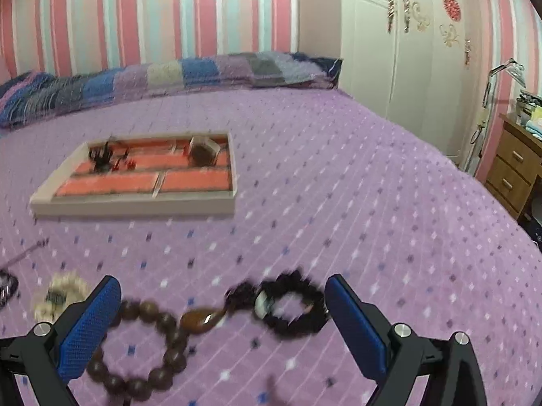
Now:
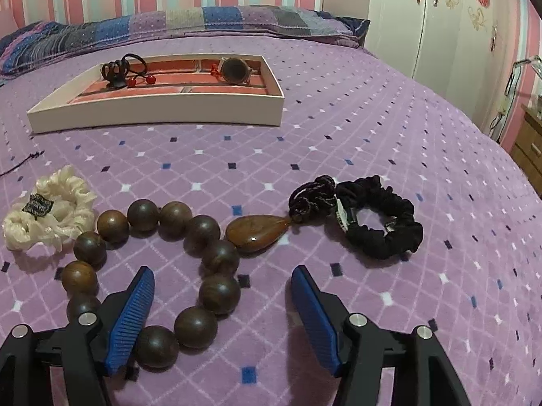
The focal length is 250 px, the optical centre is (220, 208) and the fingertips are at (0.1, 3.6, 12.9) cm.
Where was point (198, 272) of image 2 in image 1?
[163, 344]
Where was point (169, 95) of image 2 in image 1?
[144, 199]
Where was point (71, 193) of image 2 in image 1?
[79, 292]
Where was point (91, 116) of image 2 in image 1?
[84, 210]
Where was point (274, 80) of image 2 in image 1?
[234, 165]
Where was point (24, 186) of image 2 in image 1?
[38, 274]
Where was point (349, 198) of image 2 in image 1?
[271, 291]
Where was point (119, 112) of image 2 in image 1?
[106, 209]
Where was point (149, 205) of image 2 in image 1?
[131, 304]
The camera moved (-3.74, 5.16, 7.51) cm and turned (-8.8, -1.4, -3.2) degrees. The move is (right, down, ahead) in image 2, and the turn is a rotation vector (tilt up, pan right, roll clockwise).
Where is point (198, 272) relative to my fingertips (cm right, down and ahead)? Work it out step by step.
Same point in image 1: (163, 344)
Lens distortion: too large to triangulate
Depth by eye ~ 12.9 cm
Right of the camera = (x - centre x) * depth / focal length = (198 - 220) * 12.9 / 250 = -1.1 cm
Down from the camera = (y - centre y) * depth / focal length = (272 - 208) * 12.9 / 250 = 3.3 cm
Offset = (right, down, depth) - fingertips = (-1.1, 3.3, 12.9) - (0.1, 3.6, 12.9) = (-1.2, -0.3, 0.0) cm
Would closing now pinch that exact spot? yes
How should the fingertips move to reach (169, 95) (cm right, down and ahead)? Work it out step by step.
Same point in image 1: (144, 199)
Lens distortion: too large to triangulate
Depth by eye ~ 23.7 cm
Right of the camera ~ -5.2 cm
Down from the camera ~ -11.7 cm
Offset = (right, down, depth) - fingertips = (-5.2, -11.7, 23.7) - (0.1, 3.6, 12.9) = (-5.3, -15.3, 10.8) cm
Would closing now pinch that exact spot? no
